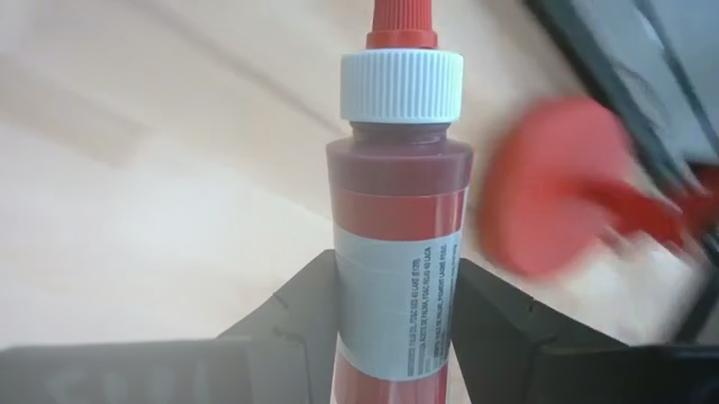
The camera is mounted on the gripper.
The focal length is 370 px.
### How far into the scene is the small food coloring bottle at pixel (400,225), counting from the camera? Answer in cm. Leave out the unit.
7.6

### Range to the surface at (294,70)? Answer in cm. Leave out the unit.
18.8

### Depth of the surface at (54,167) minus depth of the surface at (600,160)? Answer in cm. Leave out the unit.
-12.9

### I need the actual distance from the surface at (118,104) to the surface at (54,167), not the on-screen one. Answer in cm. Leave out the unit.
3.8

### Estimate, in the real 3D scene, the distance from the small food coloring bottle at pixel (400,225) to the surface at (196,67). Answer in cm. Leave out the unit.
14.3

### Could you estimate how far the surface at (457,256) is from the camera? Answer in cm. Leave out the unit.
8.5

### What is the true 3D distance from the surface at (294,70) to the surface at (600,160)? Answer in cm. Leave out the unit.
24.3

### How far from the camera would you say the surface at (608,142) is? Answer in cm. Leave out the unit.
28.3

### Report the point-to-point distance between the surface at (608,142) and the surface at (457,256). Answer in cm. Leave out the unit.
26.8

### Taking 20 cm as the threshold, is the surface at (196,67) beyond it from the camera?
no

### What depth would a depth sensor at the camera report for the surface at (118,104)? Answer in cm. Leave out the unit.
15.8

